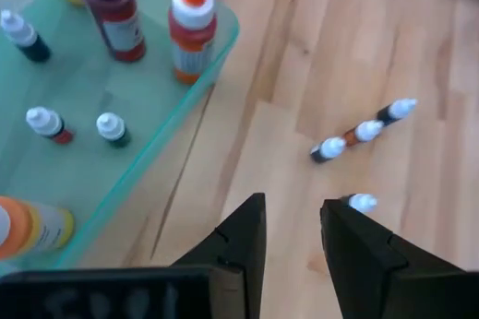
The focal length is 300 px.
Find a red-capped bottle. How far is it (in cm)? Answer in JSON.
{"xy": [192, 13], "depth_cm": 19.3}
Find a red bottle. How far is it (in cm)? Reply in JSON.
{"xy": [111, 1], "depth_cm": 19.9}
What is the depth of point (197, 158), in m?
0.269
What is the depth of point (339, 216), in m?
0.087
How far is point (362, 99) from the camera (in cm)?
33.1
